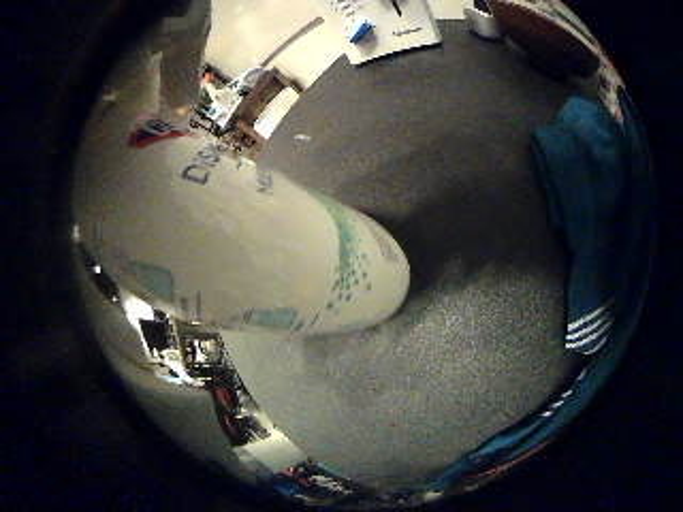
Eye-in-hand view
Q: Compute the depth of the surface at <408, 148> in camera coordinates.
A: 4.9 in.
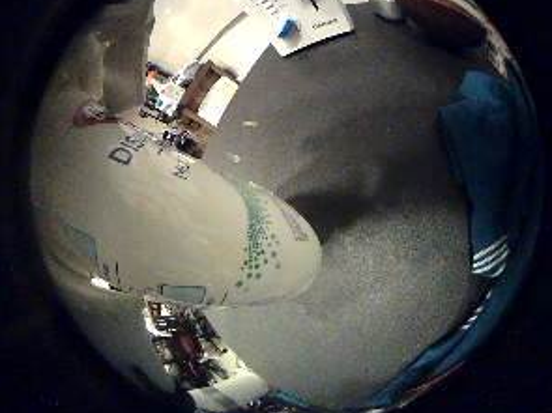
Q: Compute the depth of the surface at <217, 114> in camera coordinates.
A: 25.5 in.
